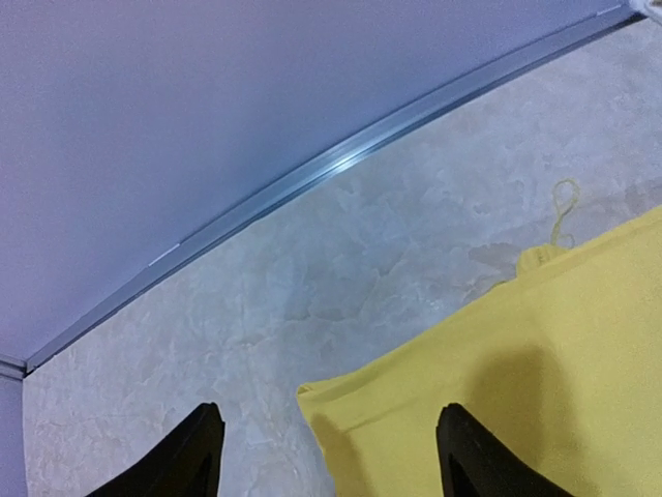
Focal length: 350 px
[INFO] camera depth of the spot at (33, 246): 0.25 m
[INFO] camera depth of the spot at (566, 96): 0.20 m
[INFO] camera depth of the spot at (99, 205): 0.25 m
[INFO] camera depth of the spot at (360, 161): 0.25 m
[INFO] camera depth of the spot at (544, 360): 0.10 m
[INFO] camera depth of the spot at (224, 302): 0.25 m
